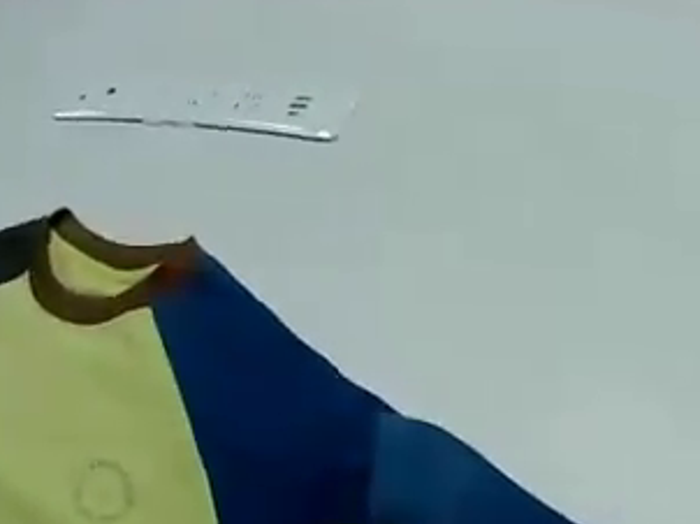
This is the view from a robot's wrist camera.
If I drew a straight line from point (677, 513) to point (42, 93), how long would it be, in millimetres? That's roughly 634 mm.
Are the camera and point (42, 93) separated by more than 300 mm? yes
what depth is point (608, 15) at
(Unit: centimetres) Estimated at 46.4 cm.
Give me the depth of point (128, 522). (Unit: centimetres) Maybe 18.4 cm.
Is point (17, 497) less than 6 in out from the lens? no
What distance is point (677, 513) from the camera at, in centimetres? Point (677, 513) sits about 17.0 cm away.
